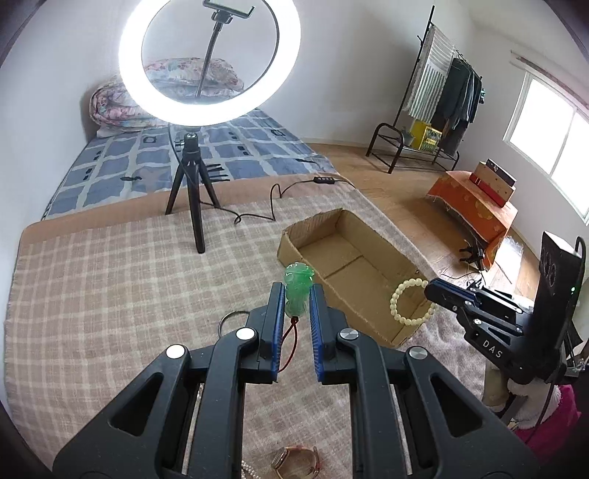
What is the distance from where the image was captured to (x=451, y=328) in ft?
1.166

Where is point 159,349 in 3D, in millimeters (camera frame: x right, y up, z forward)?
(-183, -156, 235)

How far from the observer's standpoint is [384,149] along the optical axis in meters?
2.219

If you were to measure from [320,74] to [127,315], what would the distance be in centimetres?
184.5

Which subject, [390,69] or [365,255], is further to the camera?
[390,69]

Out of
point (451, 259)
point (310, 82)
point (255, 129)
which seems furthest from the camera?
point (310, 82)

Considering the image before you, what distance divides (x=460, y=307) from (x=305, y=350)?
8.33 inches

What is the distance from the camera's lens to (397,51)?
1.456m

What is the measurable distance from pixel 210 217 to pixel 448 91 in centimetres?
237.6

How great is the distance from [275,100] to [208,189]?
1378mm

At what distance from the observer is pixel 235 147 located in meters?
0.771

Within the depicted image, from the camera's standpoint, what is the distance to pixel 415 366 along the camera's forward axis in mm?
55

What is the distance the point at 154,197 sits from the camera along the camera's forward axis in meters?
0.451

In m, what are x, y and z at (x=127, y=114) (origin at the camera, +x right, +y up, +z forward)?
(-0.726, 0.511, 0.679)

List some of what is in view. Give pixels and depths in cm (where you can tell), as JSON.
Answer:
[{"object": "green jade pendant", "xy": [298, 287], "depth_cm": 11.4}, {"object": "tripod", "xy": [193, 184], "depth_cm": 34.4}, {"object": "open cardboard box", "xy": [333, 221], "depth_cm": 46.3}, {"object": "watch", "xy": [294, 460]}]

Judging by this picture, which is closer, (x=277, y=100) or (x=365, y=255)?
(x=365, y=255)

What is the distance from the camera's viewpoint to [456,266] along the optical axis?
1050 millimetres

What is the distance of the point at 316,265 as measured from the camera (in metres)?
0.404
